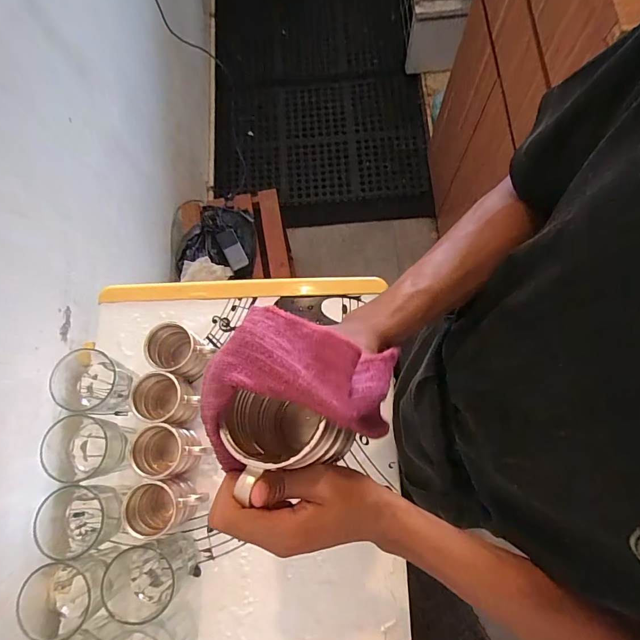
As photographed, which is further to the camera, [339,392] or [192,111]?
[192,111]

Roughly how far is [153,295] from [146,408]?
216mm

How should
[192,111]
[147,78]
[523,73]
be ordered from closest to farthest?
[523,73] < [147,78] < [192,111]

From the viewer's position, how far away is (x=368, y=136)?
179.9 centimetres

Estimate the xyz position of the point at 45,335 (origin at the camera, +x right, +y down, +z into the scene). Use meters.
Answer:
(-0.456, 0.028, 0.651)

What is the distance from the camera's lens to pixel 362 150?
1.801 meters

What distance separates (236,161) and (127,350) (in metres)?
1.369

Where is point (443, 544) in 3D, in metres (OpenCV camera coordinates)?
(0.092, 0.168, 0.270)

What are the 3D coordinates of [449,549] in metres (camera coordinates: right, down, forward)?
(0.097, 0.172, 0.269)

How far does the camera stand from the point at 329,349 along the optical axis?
23.1 cm

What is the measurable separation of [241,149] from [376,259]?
0.784 meters

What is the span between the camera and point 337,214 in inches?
70.26

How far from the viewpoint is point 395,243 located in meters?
1.635

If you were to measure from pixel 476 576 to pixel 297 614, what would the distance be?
0.399 meters

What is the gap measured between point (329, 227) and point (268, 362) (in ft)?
4.844

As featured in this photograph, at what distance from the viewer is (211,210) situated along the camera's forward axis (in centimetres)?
123.6

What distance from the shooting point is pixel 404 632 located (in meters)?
0.521

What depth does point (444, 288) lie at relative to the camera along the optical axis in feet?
1.133

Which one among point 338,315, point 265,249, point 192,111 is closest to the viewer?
point 338,315

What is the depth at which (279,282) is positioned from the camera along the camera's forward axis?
0.704m

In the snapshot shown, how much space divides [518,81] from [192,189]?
1.177m

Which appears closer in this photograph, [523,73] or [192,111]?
[523,73]

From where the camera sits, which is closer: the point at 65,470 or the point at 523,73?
the point at 65,470
